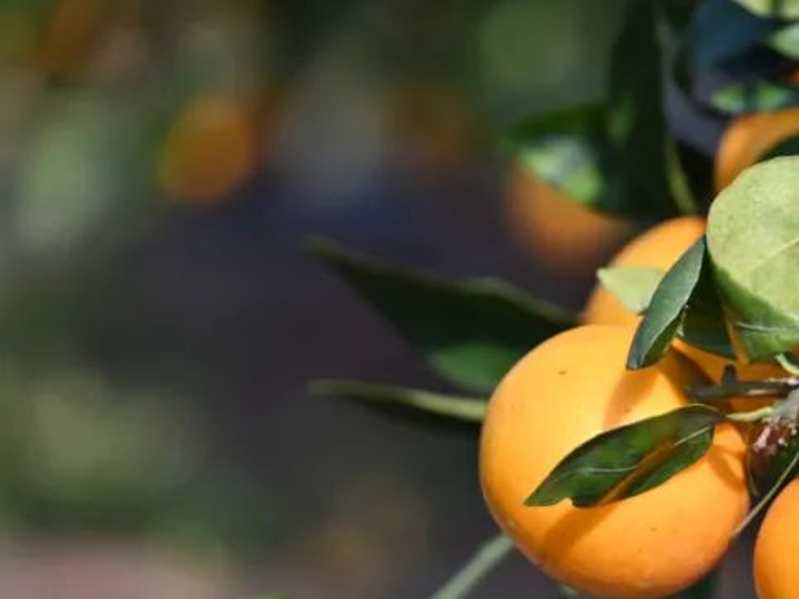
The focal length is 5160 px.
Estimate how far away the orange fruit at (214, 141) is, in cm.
244.3
